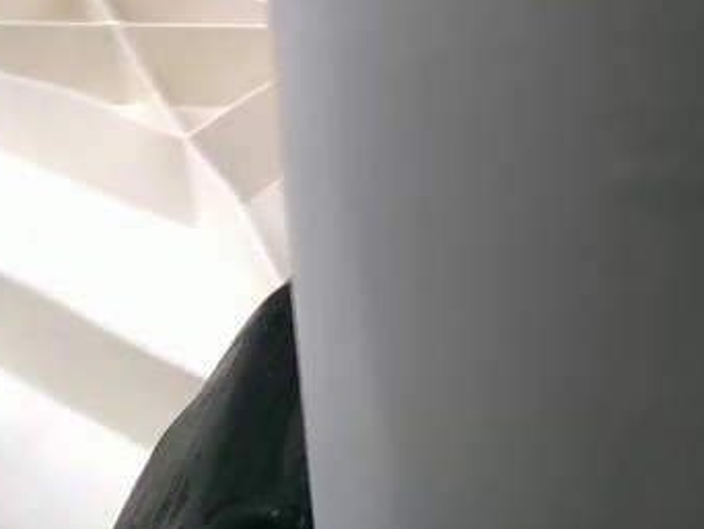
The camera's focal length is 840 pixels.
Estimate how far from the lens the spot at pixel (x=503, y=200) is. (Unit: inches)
The camera is 2.2 in from the spot at pixel (x=503, y=200).
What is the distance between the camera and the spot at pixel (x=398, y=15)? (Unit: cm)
That's 5.4 cm.
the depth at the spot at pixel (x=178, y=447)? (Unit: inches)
Roughly 2.9 in.
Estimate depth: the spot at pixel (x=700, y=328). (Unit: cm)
Roughly 5.5 cm from the viewpoint.
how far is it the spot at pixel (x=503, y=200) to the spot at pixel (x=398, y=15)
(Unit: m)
0.014 m or so.
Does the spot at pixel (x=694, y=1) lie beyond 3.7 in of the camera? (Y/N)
N
